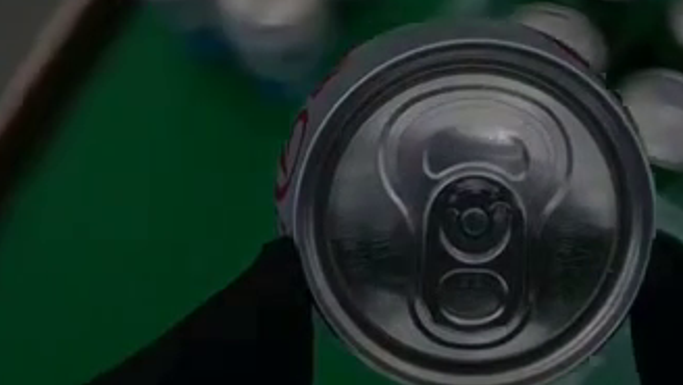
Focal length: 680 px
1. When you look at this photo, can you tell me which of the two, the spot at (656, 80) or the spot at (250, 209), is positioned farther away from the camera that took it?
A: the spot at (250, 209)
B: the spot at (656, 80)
A
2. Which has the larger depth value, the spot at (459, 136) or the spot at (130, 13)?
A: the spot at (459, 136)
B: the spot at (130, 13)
B
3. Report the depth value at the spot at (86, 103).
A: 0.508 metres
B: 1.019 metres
A
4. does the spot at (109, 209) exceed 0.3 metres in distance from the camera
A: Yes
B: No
A
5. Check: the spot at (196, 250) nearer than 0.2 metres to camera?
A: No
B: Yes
A
